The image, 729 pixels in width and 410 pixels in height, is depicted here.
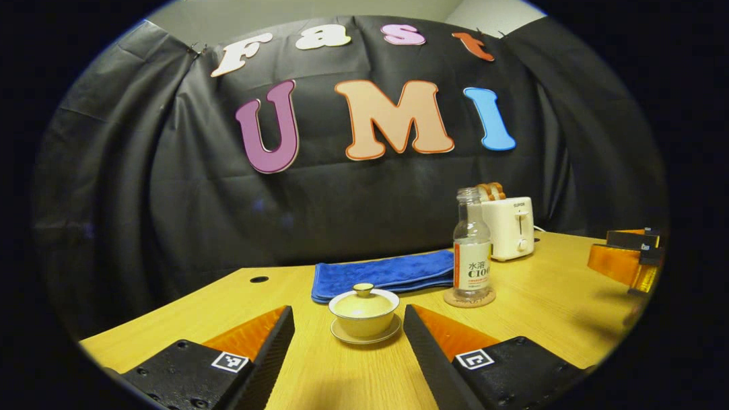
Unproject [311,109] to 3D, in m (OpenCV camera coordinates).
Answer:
(-0.159, -0.349, 0.610)

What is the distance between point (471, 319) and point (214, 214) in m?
0.762

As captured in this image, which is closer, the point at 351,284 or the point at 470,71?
the point at 351,284

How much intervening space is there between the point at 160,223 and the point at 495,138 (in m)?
1.177

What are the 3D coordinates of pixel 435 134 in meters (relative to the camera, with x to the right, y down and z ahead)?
(0.230, -0.256, 0.628)

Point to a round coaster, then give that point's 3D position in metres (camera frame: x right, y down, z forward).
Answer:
[470,299], at (0.166, 0.160, 0.273)

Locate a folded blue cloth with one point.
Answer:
(385, 274)

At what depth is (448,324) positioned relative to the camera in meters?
0.104

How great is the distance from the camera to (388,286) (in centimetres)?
34.1

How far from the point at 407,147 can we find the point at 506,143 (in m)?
0.392

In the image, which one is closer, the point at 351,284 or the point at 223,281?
the point at 351,284

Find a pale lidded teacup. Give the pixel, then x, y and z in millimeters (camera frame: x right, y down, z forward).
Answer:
(365, 311), at (3, 130, 207)

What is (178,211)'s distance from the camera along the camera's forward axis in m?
0.510

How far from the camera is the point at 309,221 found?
629 millimetres

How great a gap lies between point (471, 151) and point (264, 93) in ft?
2.435

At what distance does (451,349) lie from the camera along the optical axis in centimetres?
7.7

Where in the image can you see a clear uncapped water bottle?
(471, 248)

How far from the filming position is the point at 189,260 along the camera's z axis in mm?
512

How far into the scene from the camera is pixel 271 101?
544 mm

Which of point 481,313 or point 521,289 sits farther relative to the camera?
point 521,289

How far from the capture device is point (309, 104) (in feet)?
1.998
